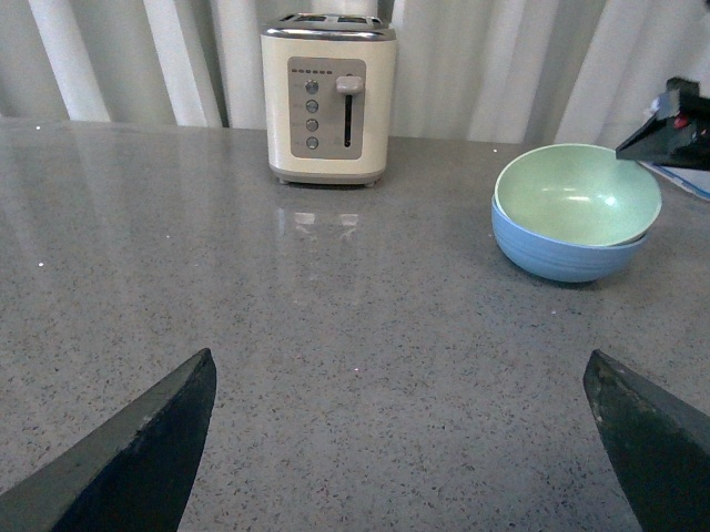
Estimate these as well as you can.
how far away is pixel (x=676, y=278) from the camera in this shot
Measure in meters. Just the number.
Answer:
0.419
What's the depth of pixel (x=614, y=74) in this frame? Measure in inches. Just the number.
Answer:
27.9
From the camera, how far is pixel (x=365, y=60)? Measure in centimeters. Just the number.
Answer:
47.2
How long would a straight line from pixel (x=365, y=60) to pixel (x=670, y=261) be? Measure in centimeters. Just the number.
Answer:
37.9
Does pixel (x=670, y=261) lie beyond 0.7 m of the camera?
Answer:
no
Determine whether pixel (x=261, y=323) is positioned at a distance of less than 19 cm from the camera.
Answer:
no
